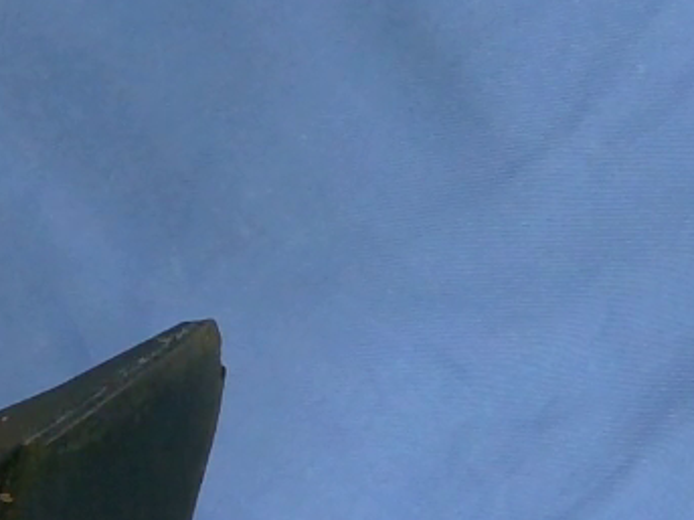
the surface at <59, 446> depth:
10 centimeters
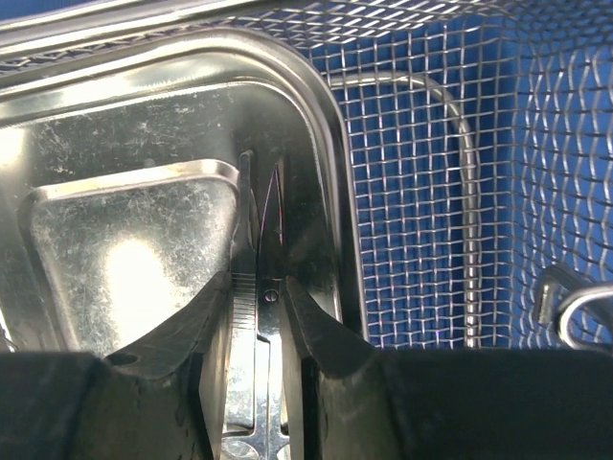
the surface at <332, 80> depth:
14 centimeters
